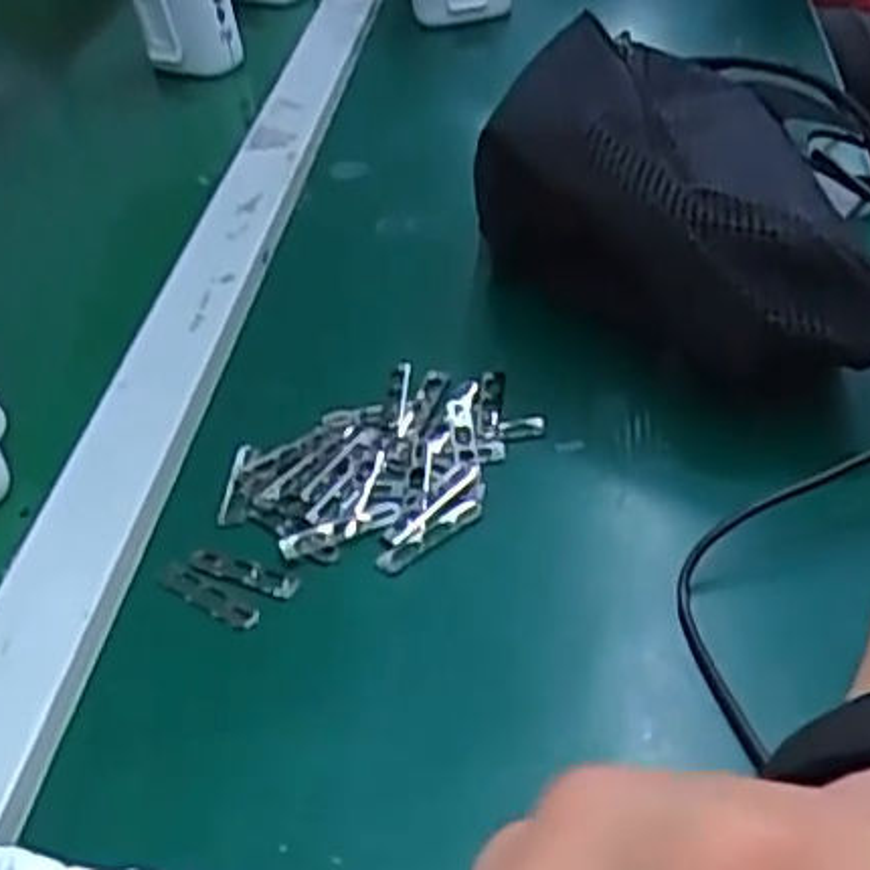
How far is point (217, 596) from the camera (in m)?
0.39
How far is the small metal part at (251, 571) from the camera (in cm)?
39.6
